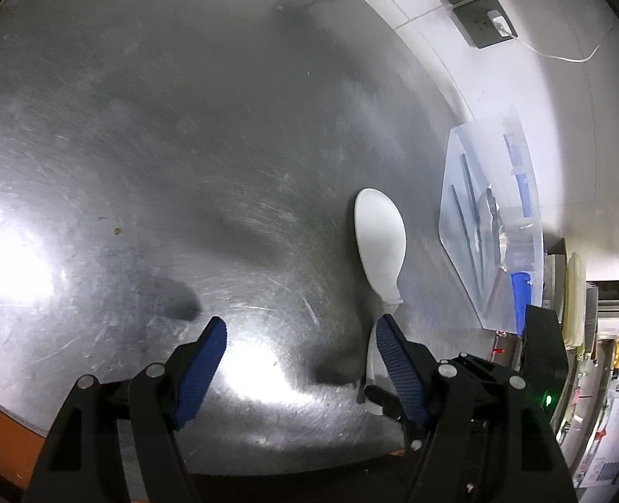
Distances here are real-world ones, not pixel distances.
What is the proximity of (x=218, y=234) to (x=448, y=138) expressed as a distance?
1.268 ft

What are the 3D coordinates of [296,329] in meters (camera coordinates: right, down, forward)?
(-0.008, 0.048, 0.157)

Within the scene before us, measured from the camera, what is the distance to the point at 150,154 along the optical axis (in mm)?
105

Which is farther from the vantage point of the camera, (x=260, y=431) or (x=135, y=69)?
(x=260, y=431)

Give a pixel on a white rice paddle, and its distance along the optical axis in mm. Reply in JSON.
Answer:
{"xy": [380, 233], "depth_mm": 208}

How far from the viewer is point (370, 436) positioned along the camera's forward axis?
0.677 feet

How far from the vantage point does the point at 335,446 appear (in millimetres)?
177

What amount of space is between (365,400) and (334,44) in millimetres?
330

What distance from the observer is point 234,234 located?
5.26 inches

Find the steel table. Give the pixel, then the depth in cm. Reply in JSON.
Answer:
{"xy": [153, 173], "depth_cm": 10.7}

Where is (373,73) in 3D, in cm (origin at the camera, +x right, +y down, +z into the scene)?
(6.9, -19.0, 22.6)

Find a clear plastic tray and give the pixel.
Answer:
[462, 161]

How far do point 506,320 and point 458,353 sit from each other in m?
0.164

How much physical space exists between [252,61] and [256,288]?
5.90 inches

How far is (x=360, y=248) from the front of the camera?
192mm

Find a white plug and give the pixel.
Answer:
(502, 26)

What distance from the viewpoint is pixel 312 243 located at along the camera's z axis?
0.166 metres

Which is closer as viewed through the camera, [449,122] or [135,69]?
[135,69]

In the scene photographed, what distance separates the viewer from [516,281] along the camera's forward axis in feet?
0.806

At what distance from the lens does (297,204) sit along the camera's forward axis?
0.524 feet
